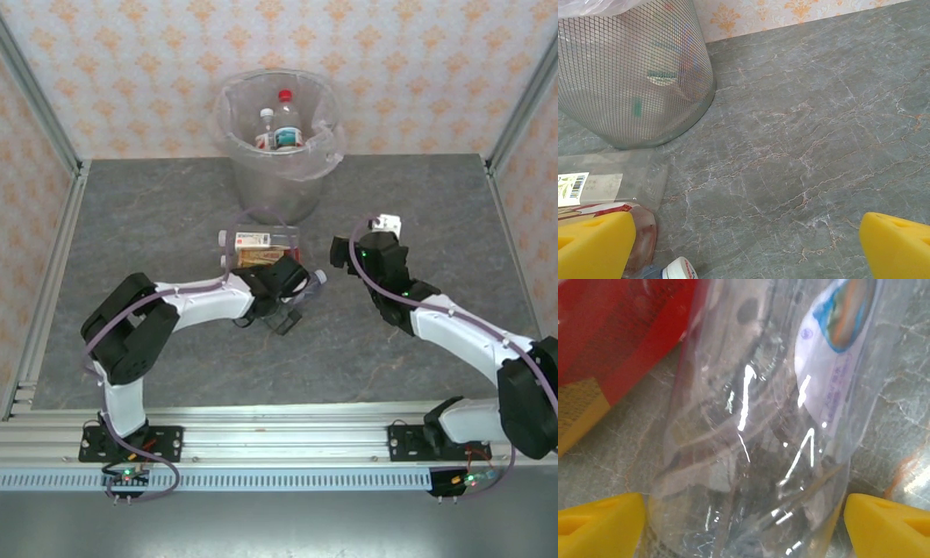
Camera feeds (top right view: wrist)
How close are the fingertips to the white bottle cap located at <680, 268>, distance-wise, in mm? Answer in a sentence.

The separation between the fingertips and the white bottle cap located at <680, 268> measures 145 mm.

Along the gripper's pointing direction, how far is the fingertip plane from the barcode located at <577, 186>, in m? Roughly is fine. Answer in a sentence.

Looking down the gripper's axis, the fingertips are behind the barcode located at <577, 186> by 0.13 m.

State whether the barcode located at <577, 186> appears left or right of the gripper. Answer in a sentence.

With the gripper as reference, the barcode located at <577, 186> sits to the left.

